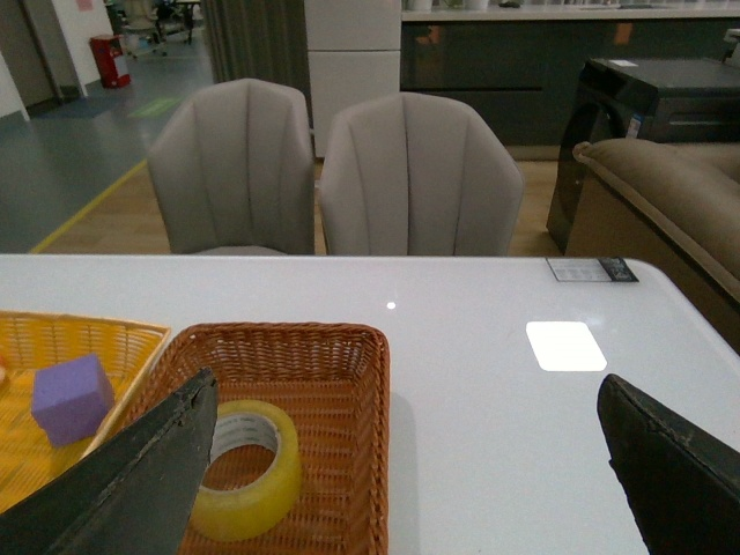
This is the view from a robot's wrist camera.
[request] If you stretched a string from the spot at pixel <670, 494> straight to the spot at pixel <615, 297>, how long would it be (millimetres)? Answer in a sentence.
[reply] I get 737 millimetres.
[request] Who's closer to the camera, the spot at pixel <633, 435> or the spot at pixel <414, 510>? Tell me briefly.
[reply] Should be the spot at pixel <633, 435>.
[request] From where this photo was taken, how far away is the spot at pixel <237, 530> (millimetres)? Answer in a sentence.
[reply] I'd estimate 377 millimetres.
[request] For the spot at pixel <670, 494> and the spot at pixel <664, 376>, whose distance to the camera is larger? Tell me briefly.
[reply] The spot at pixel <664, 376>.
[request] How far away from the viewer does the spot at pixel <644, 460> sit (millimetres)? Tell me briefly.
[reply] Somewhere near 84 millimetres.
[request] How far back from the lens is the spot at pixel <615, 297> (millimetres)? Tell me briefly.
[reply] 732 millimetres, roughly.
